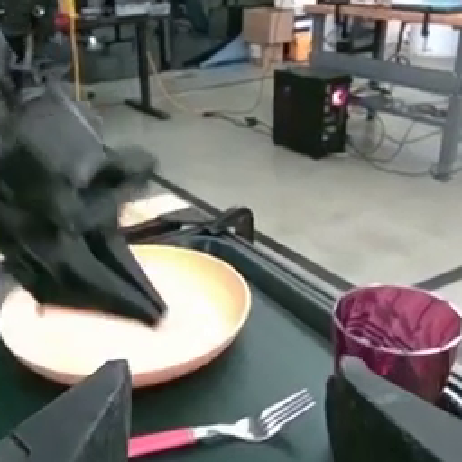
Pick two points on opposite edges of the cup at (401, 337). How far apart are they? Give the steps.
Actual span ≈ 8.8 cm
Endpoints: (334, 313), (455, 356)
Span in the image = √((455 - 334)² + (356 - 313)²) = 128 px
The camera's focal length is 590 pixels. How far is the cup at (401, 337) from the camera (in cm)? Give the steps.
Depth = focal length · actual span / span in the image = 590 · 8.8 / 128 = 40.6 cm
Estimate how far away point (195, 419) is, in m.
0.486
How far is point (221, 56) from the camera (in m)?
5.788
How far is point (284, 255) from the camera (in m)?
2.612
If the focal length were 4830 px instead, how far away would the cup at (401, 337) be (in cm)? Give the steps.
Depth = focal length · actual span / span in the image = 4830 · 8.8 / 128 = 332.1 cm
